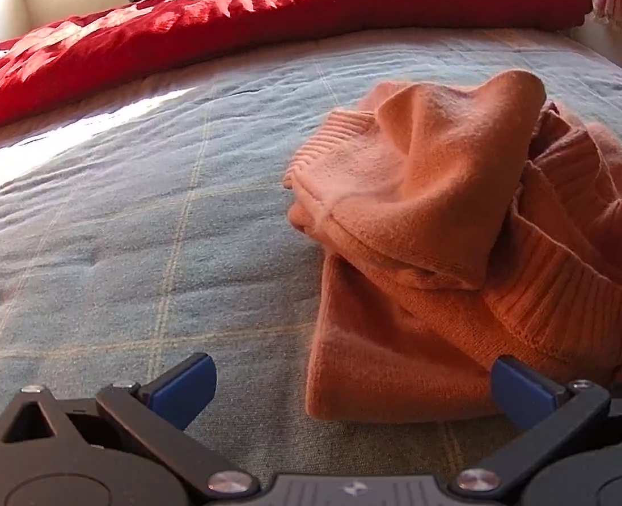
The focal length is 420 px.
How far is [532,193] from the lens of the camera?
0.17 meters

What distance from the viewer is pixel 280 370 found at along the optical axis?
23.2 centimetres

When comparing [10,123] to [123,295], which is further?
[10,123]

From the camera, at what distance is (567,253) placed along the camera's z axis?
0.486ft

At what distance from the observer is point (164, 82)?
0.66 m

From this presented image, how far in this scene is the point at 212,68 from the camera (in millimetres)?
663

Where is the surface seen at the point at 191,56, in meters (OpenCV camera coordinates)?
(-0.221, -0.350, 0.681)

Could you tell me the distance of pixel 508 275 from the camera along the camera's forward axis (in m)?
0.16

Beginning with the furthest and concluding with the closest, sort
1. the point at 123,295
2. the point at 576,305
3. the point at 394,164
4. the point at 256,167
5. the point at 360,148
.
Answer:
the point at 256,167
the point at 123,295
the point at 360,148
the point at 394,164
the point at 576,305

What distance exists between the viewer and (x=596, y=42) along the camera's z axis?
5.325ft

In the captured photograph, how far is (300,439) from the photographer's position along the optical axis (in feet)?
0.66

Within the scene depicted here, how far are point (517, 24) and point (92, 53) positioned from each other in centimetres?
86.2

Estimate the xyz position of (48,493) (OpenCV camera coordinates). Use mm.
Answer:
(-44, 38, 51)

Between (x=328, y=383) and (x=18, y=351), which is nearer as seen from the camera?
(x=328, y=383)

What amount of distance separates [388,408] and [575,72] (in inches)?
25.69

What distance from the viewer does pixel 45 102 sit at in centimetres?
66.6

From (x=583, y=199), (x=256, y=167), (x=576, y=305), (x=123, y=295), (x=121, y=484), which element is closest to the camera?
(x=121, y=484)

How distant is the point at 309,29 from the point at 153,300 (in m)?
0.61

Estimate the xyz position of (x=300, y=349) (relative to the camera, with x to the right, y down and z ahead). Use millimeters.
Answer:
(-7, 56, 241)

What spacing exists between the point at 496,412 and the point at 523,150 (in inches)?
4.84

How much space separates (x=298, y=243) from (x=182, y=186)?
14.8 cm

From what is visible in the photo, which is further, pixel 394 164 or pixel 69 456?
pixel 394 164

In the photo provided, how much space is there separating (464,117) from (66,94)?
2.533 feet
